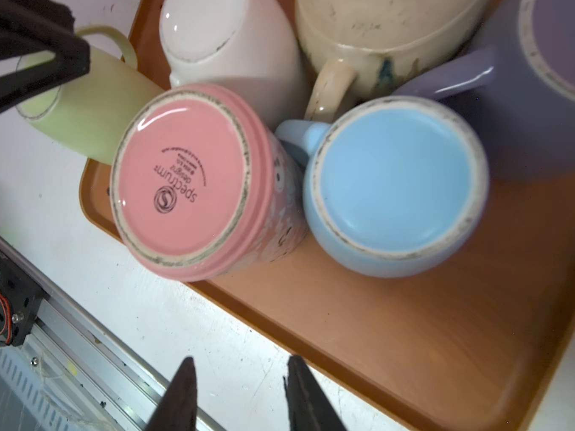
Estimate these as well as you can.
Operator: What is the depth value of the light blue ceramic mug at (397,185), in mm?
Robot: approx. 119 mm
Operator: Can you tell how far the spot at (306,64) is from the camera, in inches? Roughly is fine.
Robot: approx. 8 in
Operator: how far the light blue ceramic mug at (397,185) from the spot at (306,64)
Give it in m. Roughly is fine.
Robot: approx. 0.12 m
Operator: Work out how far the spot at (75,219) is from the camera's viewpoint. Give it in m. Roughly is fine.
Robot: approx. 0.29 m
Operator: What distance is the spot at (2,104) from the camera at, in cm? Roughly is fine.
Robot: approx. 11 cm
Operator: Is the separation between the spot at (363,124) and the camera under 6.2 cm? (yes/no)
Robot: no
